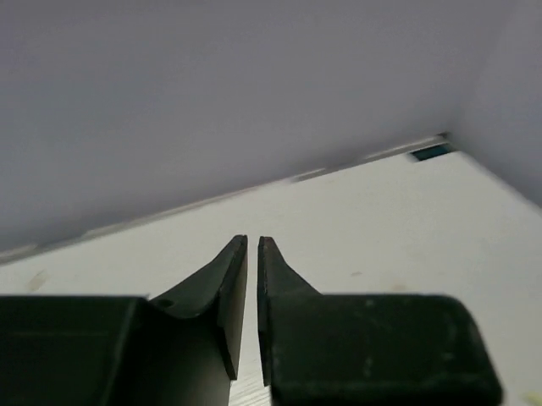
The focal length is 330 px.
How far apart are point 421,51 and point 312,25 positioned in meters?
0.23

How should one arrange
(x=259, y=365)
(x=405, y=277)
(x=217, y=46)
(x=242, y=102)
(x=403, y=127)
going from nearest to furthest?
(x=259, y=365)
(x=217, y=46)
(x=405, y=277)
(x=242, y=102)
(x=403, y=127)

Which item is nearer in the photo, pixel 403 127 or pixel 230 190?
pixel 230 190

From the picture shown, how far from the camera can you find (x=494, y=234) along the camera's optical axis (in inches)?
20.63

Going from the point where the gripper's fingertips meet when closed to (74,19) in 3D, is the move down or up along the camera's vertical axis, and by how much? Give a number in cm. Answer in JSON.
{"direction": "up", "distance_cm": 22.3}

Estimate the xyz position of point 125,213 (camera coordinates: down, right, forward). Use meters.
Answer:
(0.013, -0.242, 0.578)

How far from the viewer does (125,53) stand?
1.333 feet

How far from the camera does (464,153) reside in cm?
73.5

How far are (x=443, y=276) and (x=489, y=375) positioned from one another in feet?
1.67

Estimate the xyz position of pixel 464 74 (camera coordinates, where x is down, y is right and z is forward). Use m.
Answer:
(-0.263, 0.400, 0.658)

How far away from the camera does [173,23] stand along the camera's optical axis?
40.2cm

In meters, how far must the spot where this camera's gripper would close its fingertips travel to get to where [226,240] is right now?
0.37

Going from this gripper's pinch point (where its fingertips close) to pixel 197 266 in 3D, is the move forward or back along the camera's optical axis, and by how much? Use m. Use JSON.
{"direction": "back", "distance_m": 0.045}

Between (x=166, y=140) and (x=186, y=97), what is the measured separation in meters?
0.08

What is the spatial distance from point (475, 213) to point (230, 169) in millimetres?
426

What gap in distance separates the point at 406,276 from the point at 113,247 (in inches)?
17.21

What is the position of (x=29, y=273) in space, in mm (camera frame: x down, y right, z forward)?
(98, -340, 475)

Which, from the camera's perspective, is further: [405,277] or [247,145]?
[247,145]

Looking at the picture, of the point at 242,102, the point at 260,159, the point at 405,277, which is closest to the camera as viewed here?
the point at 405,277

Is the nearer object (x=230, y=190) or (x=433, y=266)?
(x=433, y=266)

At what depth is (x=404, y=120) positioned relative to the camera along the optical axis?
686 mm

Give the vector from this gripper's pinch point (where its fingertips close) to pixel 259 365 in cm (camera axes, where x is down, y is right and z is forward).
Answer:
(17.2, -0.1, 24.2)

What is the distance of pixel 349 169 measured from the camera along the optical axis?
0.63 metres

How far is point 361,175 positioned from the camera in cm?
62.0

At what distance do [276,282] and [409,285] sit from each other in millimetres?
431

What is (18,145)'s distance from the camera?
1.425 feet

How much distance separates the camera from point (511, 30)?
24.19 inches
